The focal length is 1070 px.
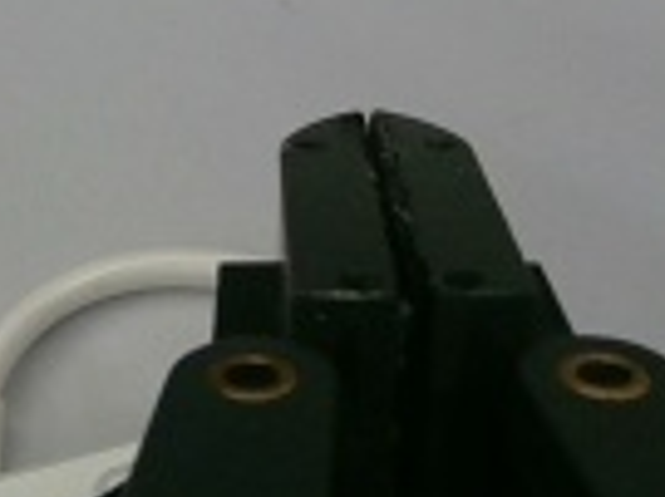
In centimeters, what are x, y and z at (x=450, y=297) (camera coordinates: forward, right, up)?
(7.8, 0.8, -0.3)

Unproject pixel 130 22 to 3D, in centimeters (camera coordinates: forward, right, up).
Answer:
(22.9, -4.4, 5.0)

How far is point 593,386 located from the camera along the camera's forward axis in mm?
72

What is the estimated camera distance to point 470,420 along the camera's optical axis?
0.080 meters

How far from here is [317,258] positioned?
83mm

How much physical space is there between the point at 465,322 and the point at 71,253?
133mm

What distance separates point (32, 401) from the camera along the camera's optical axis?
181 mm

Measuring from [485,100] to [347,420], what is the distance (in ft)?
0.471

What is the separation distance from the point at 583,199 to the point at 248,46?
7.6cm

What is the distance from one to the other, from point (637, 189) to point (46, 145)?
0.115 m

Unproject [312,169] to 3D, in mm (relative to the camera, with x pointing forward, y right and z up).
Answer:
(96, -2, 7)

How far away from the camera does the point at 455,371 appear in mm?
79

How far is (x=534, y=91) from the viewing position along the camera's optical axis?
0.705 ft

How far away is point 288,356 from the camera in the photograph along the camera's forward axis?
0.246 feet

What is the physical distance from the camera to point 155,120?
0.701 ft

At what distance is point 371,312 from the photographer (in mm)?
79
